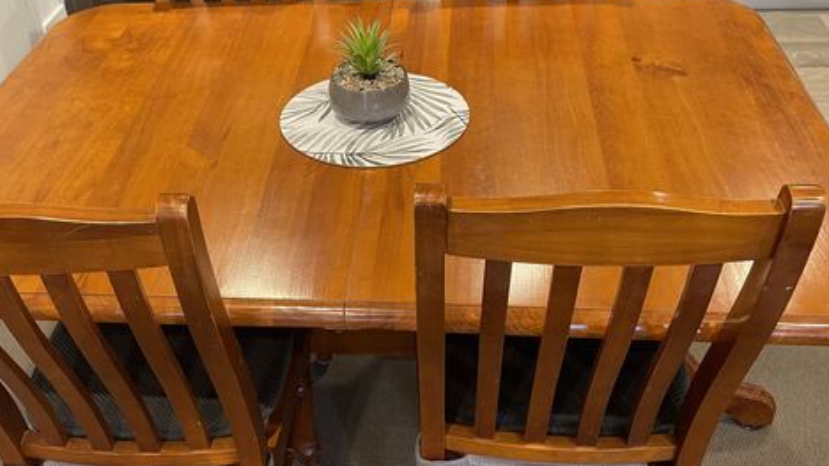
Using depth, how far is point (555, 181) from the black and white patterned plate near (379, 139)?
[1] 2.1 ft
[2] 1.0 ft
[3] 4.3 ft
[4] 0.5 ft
[2] 1.0 ft
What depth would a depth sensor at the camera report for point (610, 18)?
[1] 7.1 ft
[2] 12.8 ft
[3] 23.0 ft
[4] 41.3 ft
[1] 7.1 ft
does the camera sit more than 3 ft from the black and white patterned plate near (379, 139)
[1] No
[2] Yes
[2] Yes
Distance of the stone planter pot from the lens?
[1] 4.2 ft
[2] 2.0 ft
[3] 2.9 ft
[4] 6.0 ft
[4] 6.0 ft
